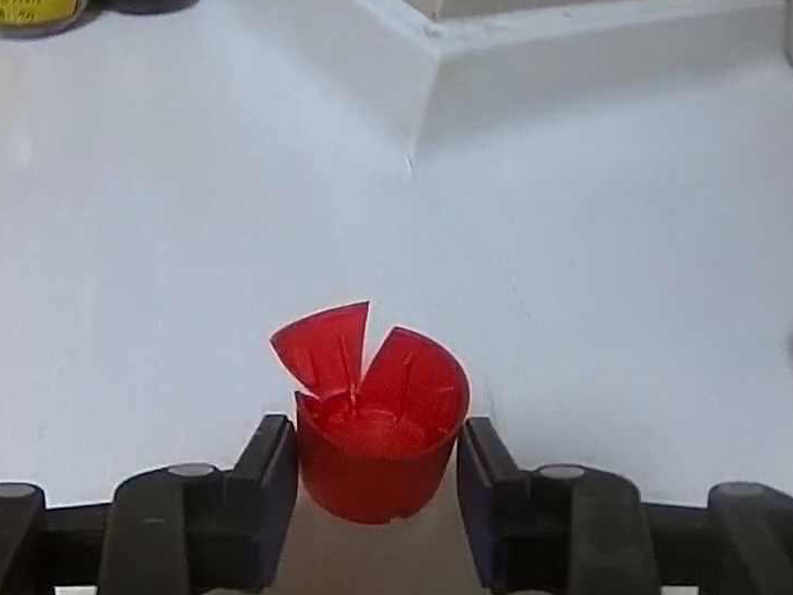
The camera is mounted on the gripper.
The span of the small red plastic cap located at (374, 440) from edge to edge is 33 mm.
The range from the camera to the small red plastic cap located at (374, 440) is 146 mm.
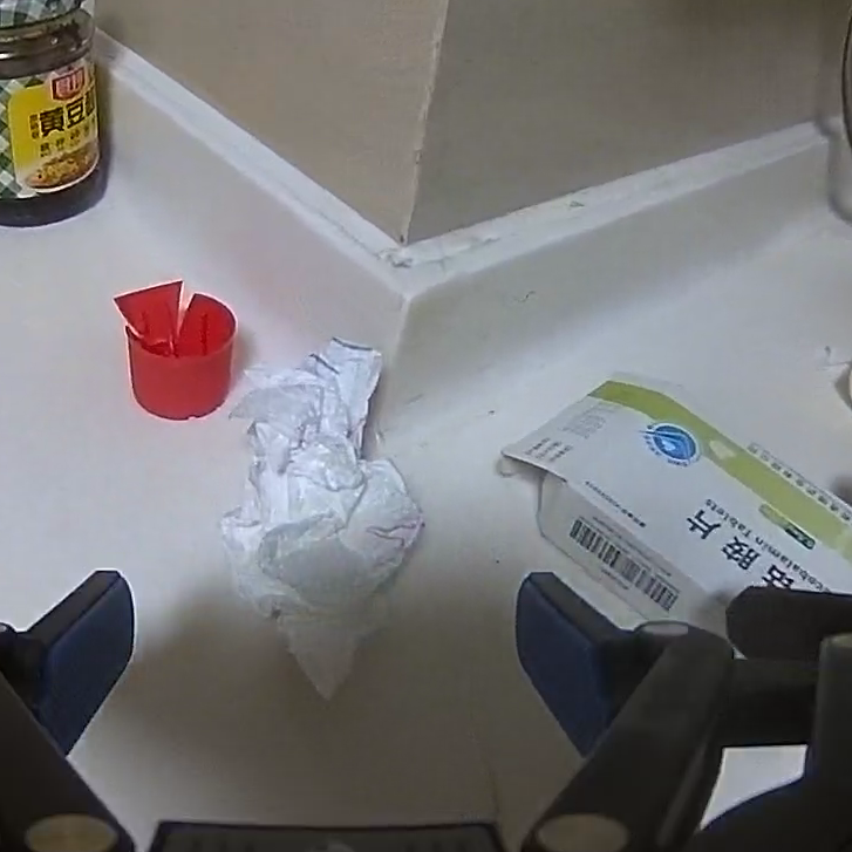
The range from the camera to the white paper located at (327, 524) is 211 mm.
